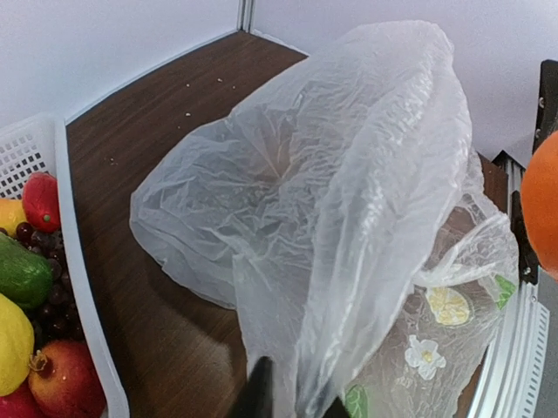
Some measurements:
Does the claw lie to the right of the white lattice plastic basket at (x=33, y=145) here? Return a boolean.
True

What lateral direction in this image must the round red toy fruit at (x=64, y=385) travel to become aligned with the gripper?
right

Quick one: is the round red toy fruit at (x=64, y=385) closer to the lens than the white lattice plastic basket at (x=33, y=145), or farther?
closer

